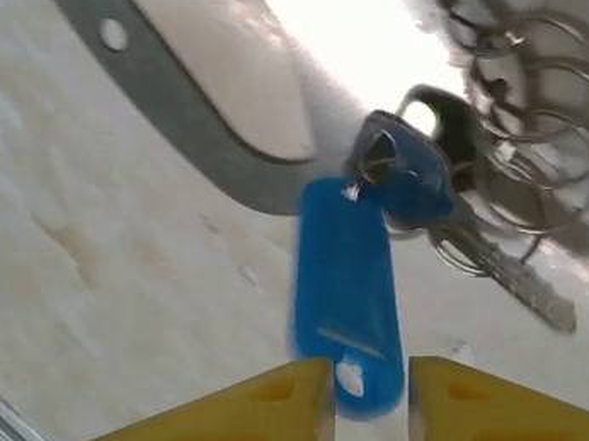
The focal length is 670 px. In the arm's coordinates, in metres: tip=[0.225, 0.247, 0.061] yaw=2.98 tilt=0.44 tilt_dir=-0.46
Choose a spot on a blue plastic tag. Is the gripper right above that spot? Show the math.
Blue plastic tag: at (348, 292)
Spot straight below the gripper: (405, 339)
Error right in the picture ≈ -0.011 m
Error up in the picture ≈ 0.003 m
Picture right, in the arm's axes = (cos(yaw), sin(yaw)) = (cos(2.98), sin(2.98)) = (-0.987, 0.161)
Picture up, in the arm's axes = (-sin(yaw), cos(yaw)) = (-0.161, -0.987)
Move = error right × picture right + error up × picture up = -0.011 × (-0.987, 0.161) + 0.003 × (-0.161, -0.987) = (0.010, -0.005) m
Goal = tip + move = (0.225, 0.247) + (0.010, -0.005) = (0.235, 0.242) m
Distance to move = √(0.010² + (-0.005)²) = 0.011 m
Lined up (within 0.02 m)? 0.011 < 0.02, so yes
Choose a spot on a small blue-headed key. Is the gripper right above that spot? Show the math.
Small blue-headed key: at (419, 172)
Spot straight below the gripper: (405, 339)
Error right in the picture ≈ -0.009 m (as if seen from straight overhead; perspective puts the point's pixel right of the landing spot)
Error up in the picture ≈ 0.016 m
Picture right, in the arm's axes = (cos(yaw), sin(yaw)) = (cos(2.98), sin(2.98)) = (-0.987, 0.161)
Picture up, in the arm's axes = (-sin(yaw), cos(yaw)) = (-0.161, -0.987)
Move = error right × picture right + error up × picture up = -0.009 × (-0.987, 0.161) + 0.016 × (-0.161, -0.987) = (0.006, -0.017) m
Goal = tip + move = (0.225, 0.247) + (0.006, -0.017) = (0.231, 0.230) m
Distance to move = √(0.006² + (-0.017)²) = 0.018 m
Lined up (within 0.02 m)? 0.018 < 0.02, so yes
